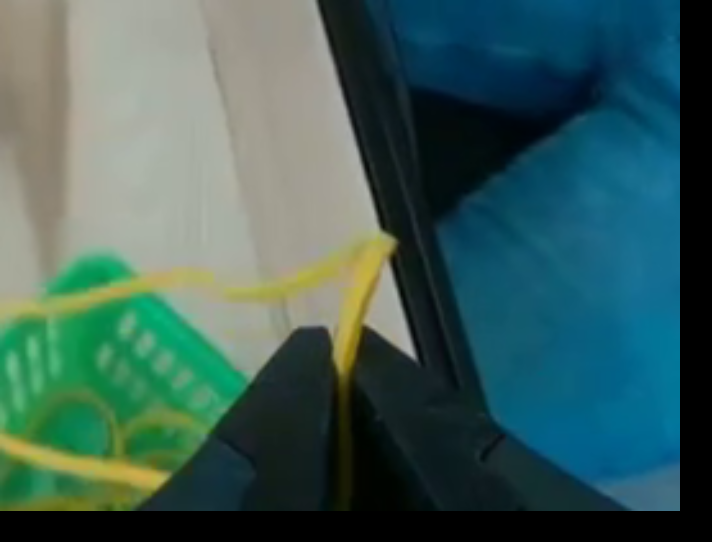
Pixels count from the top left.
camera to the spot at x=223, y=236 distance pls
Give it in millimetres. ~292 mm
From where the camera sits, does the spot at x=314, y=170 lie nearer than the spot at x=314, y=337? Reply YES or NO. NO
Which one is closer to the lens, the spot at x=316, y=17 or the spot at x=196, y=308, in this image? The spot at x=196, y=308
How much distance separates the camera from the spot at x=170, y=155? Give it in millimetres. ~294 mm
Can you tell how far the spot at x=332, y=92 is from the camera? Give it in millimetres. ~331 mm
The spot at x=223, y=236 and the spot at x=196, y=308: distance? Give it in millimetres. ~29 mm
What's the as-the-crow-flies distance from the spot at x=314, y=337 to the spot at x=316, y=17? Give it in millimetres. ~262 mm
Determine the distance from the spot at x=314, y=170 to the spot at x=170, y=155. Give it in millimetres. ~54 mm
